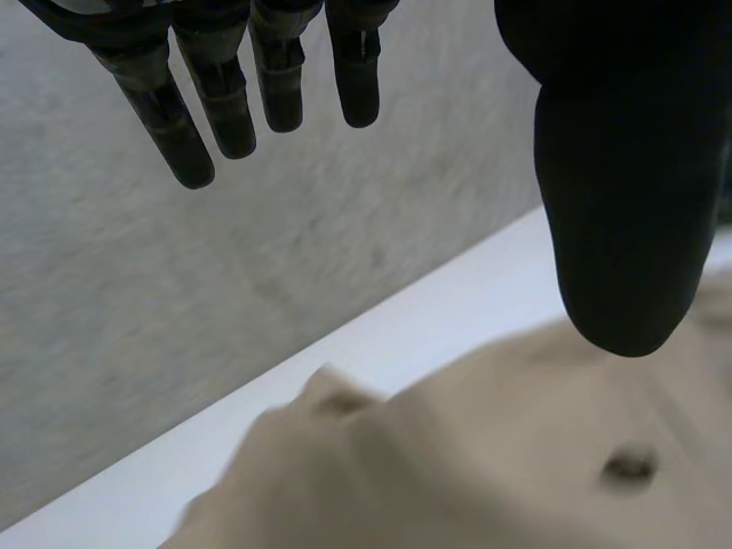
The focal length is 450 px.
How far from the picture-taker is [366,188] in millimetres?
726

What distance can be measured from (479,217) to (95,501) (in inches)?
28.35

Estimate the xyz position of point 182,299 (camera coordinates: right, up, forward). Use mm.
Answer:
(-249, -28, 605)

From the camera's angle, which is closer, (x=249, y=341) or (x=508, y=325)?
(x=508, y=325)

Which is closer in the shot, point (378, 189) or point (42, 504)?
point (42, 504)

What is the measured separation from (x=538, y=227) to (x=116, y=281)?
667 mm

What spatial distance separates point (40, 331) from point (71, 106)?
270 millimetres

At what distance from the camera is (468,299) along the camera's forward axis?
61.4 cm

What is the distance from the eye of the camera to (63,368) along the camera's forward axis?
0.545 m

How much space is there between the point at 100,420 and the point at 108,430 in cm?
1.7

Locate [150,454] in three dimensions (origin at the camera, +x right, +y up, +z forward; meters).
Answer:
(-0.271, -0.221, 0.558)

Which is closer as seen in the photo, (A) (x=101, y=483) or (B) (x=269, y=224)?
(A) (x=101, y=483)

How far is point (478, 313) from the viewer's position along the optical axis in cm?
55.7

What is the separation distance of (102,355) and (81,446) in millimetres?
117

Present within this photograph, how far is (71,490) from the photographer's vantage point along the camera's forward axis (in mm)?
554

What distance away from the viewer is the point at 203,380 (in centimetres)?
62.5

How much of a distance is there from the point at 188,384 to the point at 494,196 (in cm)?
62.5

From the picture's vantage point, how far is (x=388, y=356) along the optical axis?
0.547m

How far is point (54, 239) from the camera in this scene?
53.1 cm

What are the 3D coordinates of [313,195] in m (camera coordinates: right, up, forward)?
(-0.081, 0.127, 0.684)

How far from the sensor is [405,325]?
616mm
